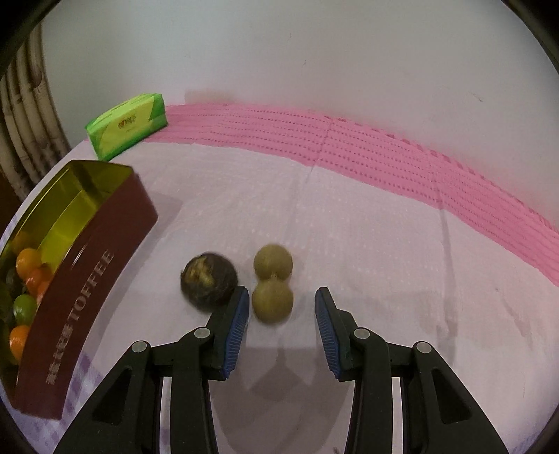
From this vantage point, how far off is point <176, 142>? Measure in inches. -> 9.5 inches.
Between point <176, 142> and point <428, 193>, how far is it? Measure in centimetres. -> 30.7 centimetres.
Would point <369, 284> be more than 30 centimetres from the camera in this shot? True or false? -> False.
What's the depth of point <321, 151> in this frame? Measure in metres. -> 0.218 metres.
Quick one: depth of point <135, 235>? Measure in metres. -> 0.141 metres.
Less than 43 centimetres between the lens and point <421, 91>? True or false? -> True.
